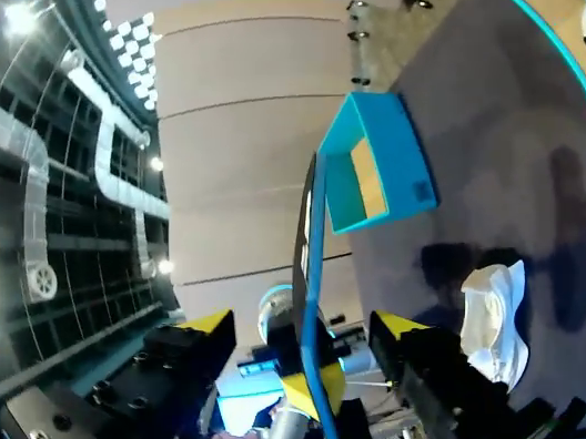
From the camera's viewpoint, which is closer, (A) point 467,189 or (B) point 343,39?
(A) point 467,189

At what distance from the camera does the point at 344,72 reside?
6.095 feet

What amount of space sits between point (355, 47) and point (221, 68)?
4.197 ft

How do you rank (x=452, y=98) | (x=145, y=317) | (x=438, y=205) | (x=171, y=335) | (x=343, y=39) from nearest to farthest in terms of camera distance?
(x=171, y=335) → (x=452, y=98) → (x=438, y=205) → (x=343, y=39) → (x=145, y=317)

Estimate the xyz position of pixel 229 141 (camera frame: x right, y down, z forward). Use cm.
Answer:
(-53.2, -65.0, 181.7)

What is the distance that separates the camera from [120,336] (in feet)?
13.970

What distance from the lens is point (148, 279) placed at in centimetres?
535.3

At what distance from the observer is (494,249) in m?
0.303

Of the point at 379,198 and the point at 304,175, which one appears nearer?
the point at 379,198

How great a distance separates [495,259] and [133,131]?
667.3 centimetres

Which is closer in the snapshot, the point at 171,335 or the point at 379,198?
the point at 171,335

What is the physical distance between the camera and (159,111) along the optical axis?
161.4 centimetres

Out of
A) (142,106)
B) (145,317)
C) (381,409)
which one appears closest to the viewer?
(381,409)

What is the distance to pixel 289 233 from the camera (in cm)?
183.0

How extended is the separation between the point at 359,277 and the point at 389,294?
9.96 inches

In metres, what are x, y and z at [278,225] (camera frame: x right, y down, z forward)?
(-0.118, 0.048, 1.846)

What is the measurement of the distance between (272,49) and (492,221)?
6.789ft

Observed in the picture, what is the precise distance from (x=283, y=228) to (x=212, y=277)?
67.0 cm

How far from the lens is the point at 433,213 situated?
0.472 meters

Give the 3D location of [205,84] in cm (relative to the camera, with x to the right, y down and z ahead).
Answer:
(-74.4, -113.9, 164.1)

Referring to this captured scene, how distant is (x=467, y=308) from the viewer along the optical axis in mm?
292

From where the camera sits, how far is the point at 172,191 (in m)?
1.777

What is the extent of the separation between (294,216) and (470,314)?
1.637 m
